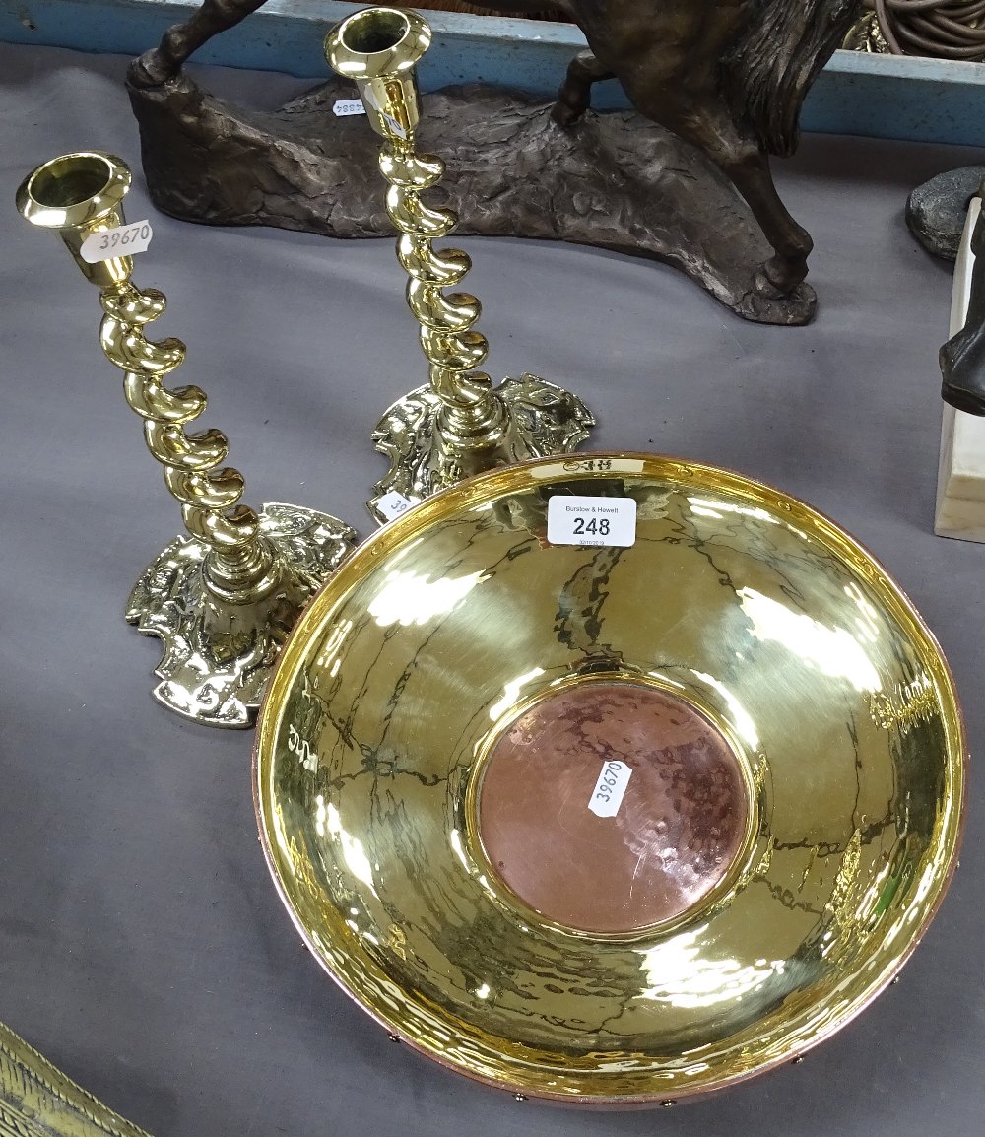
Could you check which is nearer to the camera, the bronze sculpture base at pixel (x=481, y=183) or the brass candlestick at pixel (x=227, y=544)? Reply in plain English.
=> Going with the brass candlestick.
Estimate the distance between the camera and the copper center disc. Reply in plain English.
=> Roughly 76.3 centimetres from the viewpoint.
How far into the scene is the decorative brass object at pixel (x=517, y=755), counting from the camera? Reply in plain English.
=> 78.8 centimetres.
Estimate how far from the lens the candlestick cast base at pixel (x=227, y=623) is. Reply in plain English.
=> Close to 85.1 centimetres.
